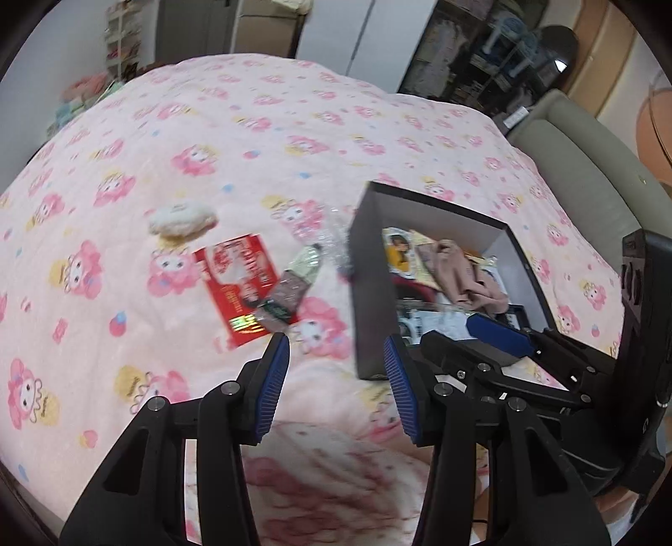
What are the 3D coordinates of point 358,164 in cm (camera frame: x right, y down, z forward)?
(5.1, -23.1, 50.9)

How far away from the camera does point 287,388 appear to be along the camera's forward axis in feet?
0.801

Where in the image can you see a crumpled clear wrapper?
(332, 240)

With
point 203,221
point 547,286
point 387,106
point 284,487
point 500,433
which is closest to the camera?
point 500,433

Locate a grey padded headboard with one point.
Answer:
(588, 177)

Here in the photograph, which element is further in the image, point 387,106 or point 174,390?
point 387,106

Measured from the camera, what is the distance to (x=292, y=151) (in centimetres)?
47.3

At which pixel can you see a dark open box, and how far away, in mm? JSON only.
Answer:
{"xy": [370, 269], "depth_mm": 297}

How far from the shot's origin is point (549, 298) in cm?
45.2

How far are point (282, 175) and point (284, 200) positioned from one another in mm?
65

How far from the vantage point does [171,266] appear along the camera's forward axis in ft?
0.922

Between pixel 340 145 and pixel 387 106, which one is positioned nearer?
pixel 340 145

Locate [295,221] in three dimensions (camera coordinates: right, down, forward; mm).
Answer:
(-60, -80, 384)

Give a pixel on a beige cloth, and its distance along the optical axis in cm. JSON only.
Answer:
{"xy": [466, 277], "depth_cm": 34.5}

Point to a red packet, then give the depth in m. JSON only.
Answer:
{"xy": [235, 286], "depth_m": 0.298}

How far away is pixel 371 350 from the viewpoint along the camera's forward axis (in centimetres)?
26.6

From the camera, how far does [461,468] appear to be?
4.4cm

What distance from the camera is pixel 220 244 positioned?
32.0 cm

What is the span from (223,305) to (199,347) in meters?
0.058

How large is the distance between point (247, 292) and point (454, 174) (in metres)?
0.634

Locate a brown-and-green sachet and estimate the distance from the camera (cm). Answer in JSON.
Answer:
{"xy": [290, 290], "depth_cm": 30.6}

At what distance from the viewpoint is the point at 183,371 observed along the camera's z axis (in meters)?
0.226

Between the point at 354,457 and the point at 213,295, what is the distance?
0.230 metres
